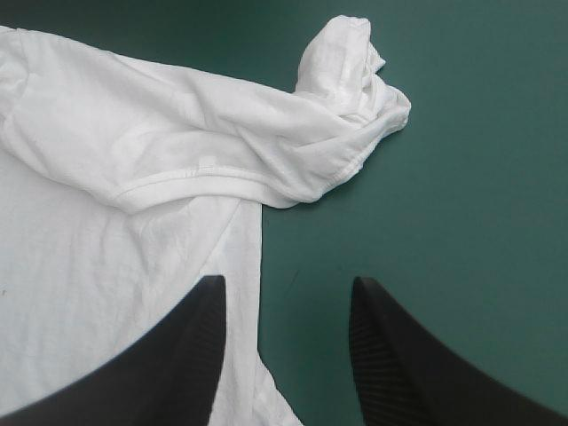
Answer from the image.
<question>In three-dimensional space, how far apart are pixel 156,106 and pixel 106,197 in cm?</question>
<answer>9.6</answer>
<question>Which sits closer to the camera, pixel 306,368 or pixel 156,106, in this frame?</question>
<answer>pixel 306,368</answer>
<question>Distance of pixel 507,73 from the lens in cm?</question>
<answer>40.1</answer>
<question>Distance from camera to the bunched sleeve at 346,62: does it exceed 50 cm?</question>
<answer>nope</answer>
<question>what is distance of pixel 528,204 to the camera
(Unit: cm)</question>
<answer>37.3</answer>
